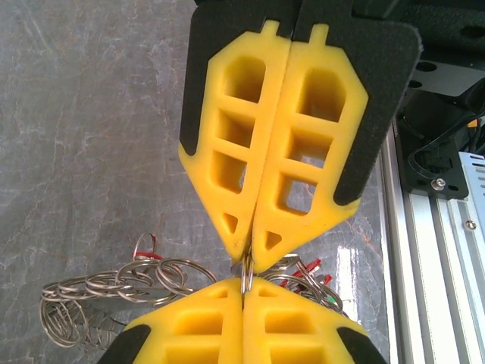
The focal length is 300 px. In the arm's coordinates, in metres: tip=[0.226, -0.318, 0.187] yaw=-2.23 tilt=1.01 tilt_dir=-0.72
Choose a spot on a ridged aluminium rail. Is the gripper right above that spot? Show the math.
Ridged aluminium rail: at (424, 250)
Where the gripper would land: (225, 339)
Offset right in the image ~ 0.197 m
Offset up in the image ~ 0.079 m
Image right, in the arm's axes = (cos(yaw), sin(yaw)) = (cos(-2.23), sin(-2.23)) = (-0.612, -0.790)
Image up, in the arm's axes = (-sin(yaw), cos(yaw)) = (0.790, -0.612)
Move = offset right * image right + offset up * image up = 0.197 * (-0.612, -0.790) + 0.079 * (0.790, -0.612) = (-0.058, -0.204) m
New position = tip + move = (0.226, -0.318) + (-0.058, -0.204) = (0.168, -0.522) m
Length of the move = sqrt((-0.058)**2 + (-0.204)**2) = 0.212 m
Lined up (within 0.02 m)? 0.212 >= 0.02, so no
